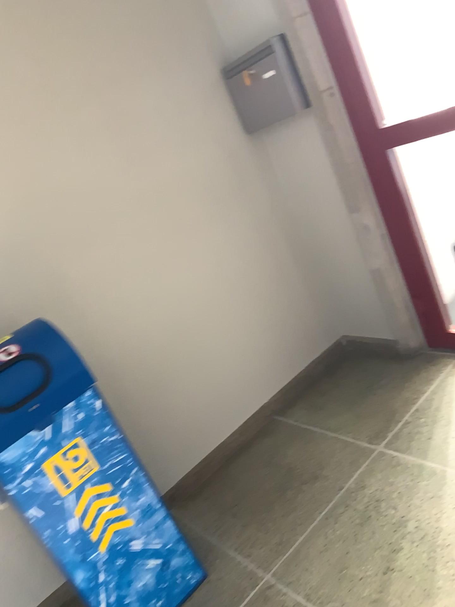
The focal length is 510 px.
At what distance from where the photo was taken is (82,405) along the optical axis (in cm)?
155

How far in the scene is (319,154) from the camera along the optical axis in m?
2.32

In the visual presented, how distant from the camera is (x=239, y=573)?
1.77 meters

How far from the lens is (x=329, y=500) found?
1.91 m

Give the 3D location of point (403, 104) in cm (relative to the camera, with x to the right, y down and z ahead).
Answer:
(124, -141, 362)

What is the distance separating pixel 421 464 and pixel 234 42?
199 centimetres

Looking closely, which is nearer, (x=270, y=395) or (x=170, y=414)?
(x=170, y=414)

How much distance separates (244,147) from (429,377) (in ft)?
4.64

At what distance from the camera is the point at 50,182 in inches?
78.0

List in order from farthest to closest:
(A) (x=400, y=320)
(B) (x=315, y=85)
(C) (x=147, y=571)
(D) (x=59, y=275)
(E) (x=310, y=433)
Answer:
(A) (x=400, y=320), (E) (x=310, y=433), (B) (x=315, y=85), (D) (x=59, y=275), (C) (x=147, y=571)

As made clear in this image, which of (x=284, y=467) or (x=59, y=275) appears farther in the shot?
(x=284, y=467)

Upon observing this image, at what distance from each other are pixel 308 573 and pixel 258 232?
1558mm

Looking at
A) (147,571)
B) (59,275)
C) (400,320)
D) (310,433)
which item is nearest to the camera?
(147,571)

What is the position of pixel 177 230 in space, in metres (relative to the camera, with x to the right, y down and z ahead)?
(-0.23, -0.33, 2.31)

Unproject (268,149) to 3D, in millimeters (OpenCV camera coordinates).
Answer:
(201, -773, 2574)

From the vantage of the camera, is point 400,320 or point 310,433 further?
point 400,320

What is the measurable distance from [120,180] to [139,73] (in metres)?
0.48

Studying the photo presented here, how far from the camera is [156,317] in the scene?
2.26m

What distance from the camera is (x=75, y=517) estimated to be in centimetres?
155

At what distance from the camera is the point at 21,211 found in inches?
75.6

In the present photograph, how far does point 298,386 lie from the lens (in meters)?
2.71

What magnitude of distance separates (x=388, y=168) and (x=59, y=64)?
4.64 ft

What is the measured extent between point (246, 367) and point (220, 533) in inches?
32.2
